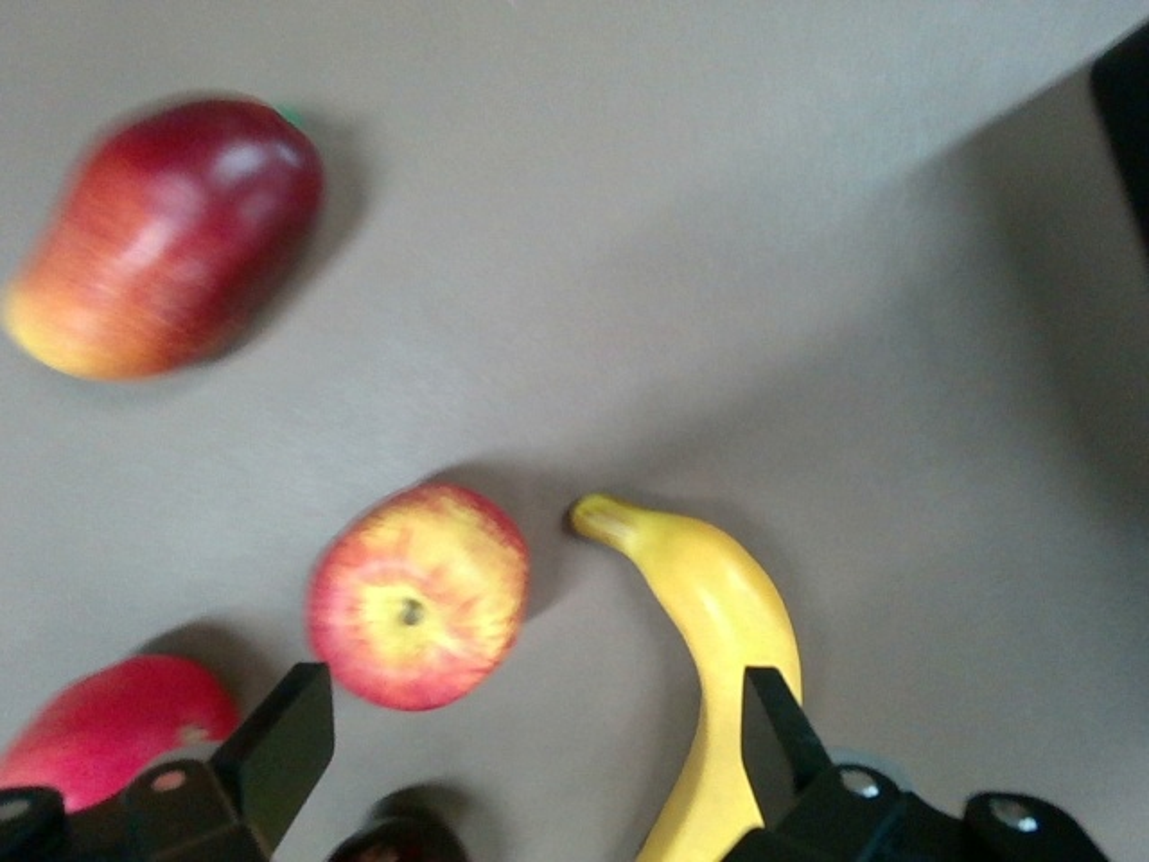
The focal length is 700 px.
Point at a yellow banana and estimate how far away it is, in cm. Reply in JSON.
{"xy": [724, 633], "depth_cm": 24.5}
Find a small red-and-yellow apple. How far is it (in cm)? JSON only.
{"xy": [417, 598], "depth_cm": 21.7}
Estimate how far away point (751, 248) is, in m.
0.262
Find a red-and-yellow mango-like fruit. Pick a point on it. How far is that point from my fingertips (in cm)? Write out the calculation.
Where the fingertips would meet: at (536, 702), depth ≈ 16.4 cm
Red-and-yellow mango-like fruit: at (167, 232), depth ≈ 21.6 cm
Ahead = object depth − fingertip depth = 21.6 − 16.4 = 5.2 cm
Right of the fingertips ≈ -11.9 cm
Down from the fingertips ≈ -12.7 cm
Total distance = √(ahead² + right² + down²) = √(5.2² + (-11.9)² + (-12.7)²) = 18.2 cm
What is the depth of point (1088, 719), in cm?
28.2
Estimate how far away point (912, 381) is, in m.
0.266
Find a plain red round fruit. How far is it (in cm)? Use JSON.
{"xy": [90, 737], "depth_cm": 22.8}
